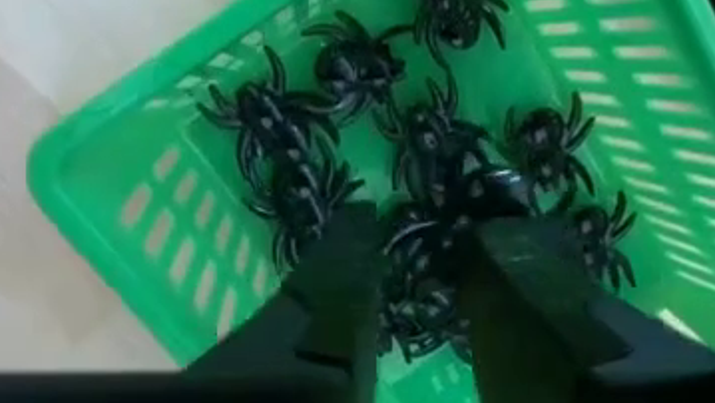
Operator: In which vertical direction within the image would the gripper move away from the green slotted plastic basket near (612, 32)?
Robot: Down
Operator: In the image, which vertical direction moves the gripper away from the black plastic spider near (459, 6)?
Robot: Down
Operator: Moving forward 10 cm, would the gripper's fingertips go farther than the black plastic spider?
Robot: Yes
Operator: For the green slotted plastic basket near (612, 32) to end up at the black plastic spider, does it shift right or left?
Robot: Left
